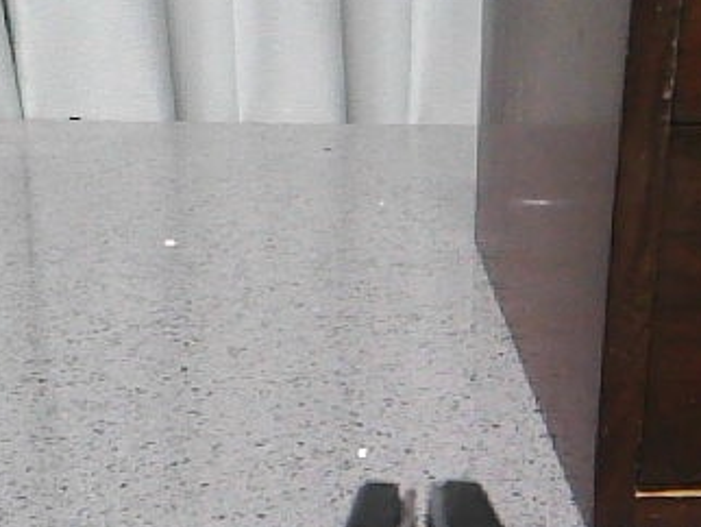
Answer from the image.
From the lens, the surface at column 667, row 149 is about 10.1 in away.
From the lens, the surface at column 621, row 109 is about 10.0 in away.
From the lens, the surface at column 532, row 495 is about 12.4 in away.
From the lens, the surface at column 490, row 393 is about 14.8 in away.
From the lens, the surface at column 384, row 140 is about 28.3 in away.
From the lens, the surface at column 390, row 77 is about 29.9 in away.
